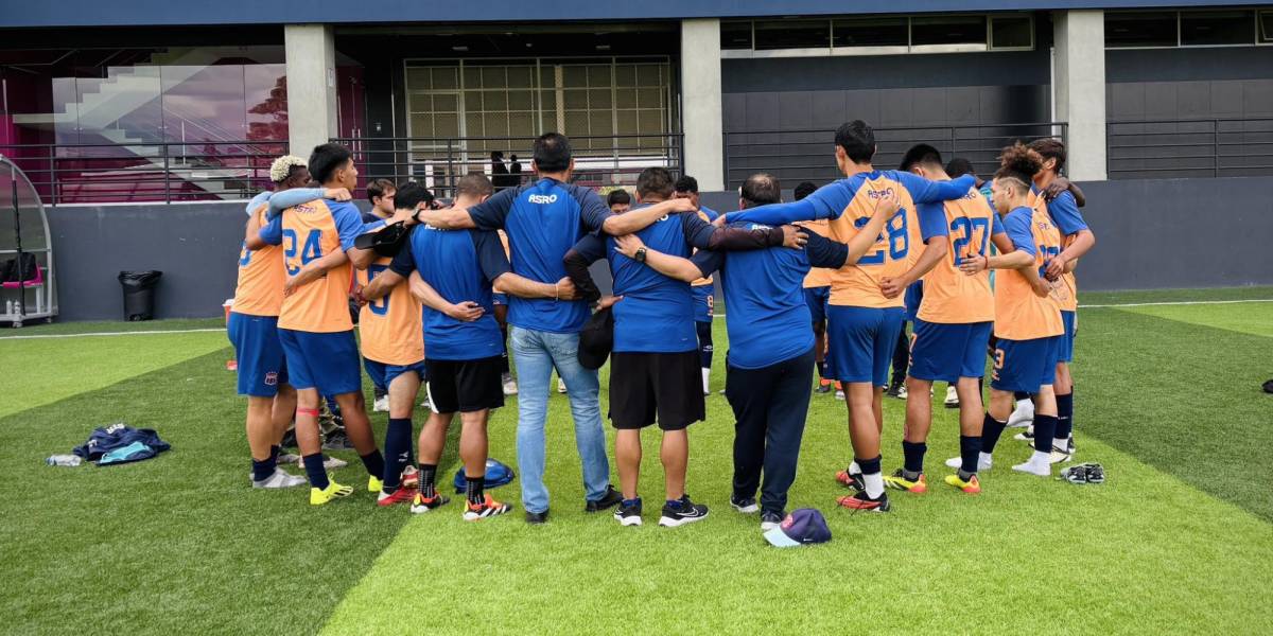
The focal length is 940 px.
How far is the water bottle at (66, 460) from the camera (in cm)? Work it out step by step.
Edge pixels: (45, 460), (83, 460)
True size ≈ 26.7 cm
Size in the image = 83 - 45 = 38 px
Depth = focal length · true size / size in the image = 940 · 26.7 / 38 = 660.5 cm
